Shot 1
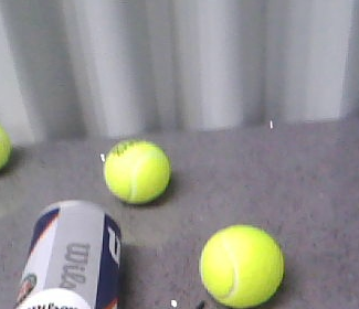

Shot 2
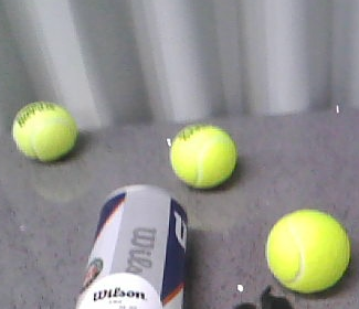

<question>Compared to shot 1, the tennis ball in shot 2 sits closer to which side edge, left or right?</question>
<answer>right</answer>
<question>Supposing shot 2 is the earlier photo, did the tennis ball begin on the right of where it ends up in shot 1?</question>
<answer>yes</answer>
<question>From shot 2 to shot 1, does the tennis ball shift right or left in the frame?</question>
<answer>left</answer>
